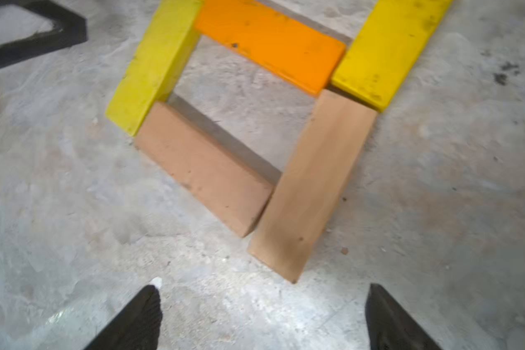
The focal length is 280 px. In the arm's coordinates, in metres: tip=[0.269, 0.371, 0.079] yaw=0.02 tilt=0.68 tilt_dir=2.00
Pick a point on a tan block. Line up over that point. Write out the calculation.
Tan block: pixel (312, 184)
Where the gripper would land: (290, 259)
Error right in the image ≈ 0.012 m
Error up in the image ≈ 0.036 m
Image right, in the arm's axes = (cos(yaw), sin(yaw)) = (cos(0.02), sin(0.02)) = (1.000, 0.020)
Image up, in the arm's axes = (-sin(yaw), cos(yaw)) = (-0.020, 1.000)
Move = error right * image right + error up * image up = 0.012 * (1.000, 0.020) + 0.036 * (-0.020, 1.000) = (0.011, 0.036) m
New position = tip + move = (0.269, 0.371) + (0.011, 0.036) = (0.280, 0.407) m
Length of the move = sqrt(0.011^2 + 0.036^2) = 0.038 m
Lined up before moving (within 0.02 m)? 0.038 >= 0.02, so no
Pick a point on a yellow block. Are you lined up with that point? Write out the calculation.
Yellow block: pixel (407, 15)
Where the gripper would land: (290, 259)
Error right in the image ≈ 0.061 m
Error up in the image ≈ 0.113 m
Image right, in the arm's axes = (cos(yaw), sin(yaw)) = (cos(0.02), sin(0.02)) = (1.000, 0.020)
Image up, in the arm's axes = (-sin(yaw), cos(yaw)) = (-0.020, 1.000)
Move = error right * image right + error up * image up = 0.061 * (1.000, 0.020) + 0.113 * (-0.020, 1.000) = (0.059, 0.114) m
New position = tip + move = (0.269, 0.371) + (0.059, 0.114) = (0.328, 0.485) m
Length of the move = sqrt(0.059^2 + 0.114^2) = 0.128 m
Lined up (within 0.02 m)? 0.128 >= 0.02, so no
